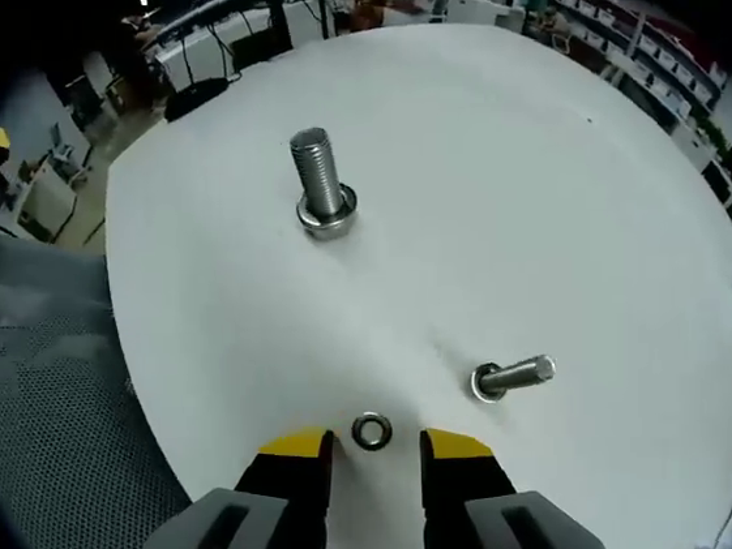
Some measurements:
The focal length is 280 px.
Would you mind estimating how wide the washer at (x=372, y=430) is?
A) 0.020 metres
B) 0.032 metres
A) 0.020 metres
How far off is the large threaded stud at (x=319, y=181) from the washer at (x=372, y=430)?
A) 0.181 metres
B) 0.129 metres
B) 0.129 metres
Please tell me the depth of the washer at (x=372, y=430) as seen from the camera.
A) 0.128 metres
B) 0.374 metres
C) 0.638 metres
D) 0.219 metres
A) 0.128 metres
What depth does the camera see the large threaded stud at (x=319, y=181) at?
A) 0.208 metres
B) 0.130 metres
B) 0.130 metres
